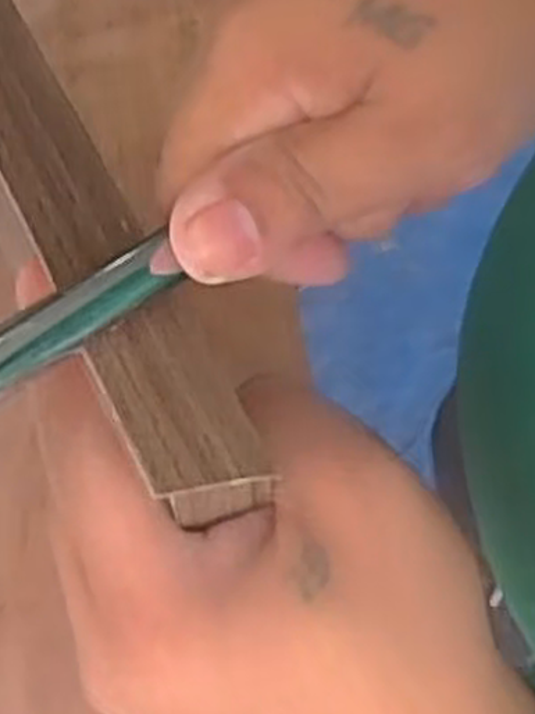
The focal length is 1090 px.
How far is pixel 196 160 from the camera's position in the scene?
23.0cm

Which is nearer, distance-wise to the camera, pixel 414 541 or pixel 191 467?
pixel 191 467

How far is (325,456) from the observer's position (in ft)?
0.779

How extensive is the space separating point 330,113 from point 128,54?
72.5cm

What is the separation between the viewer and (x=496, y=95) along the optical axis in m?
0.216

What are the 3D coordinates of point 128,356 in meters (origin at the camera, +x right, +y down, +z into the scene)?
(-0.028, 0.000, 0.221)

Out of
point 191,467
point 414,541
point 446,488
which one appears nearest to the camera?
point 191,467

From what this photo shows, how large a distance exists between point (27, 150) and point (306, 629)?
0.124 m

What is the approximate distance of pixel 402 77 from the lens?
212 millimetres

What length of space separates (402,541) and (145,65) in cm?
73.9

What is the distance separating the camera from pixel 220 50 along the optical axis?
0.224 meters

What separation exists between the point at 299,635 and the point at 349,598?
12 mm

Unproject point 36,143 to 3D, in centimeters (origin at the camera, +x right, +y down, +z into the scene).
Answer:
(-5.5, -5.1, 25.4)

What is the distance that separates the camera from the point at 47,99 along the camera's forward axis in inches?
10.53

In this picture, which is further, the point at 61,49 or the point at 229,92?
the point at 61,49

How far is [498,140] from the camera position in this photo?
0.727 ft

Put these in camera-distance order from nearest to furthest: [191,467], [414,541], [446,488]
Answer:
[191,467] → [414,541] → [446,488]

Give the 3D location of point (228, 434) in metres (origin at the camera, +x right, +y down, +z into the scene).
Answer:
(-0.008, 0.015, 0.217)

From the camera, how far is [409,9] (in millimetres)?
211

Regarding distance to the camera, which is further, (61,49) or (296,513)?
(61,49)

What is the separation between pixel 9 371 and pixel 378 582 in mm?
85

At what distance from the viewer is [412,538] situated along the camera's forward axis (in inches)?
9.14
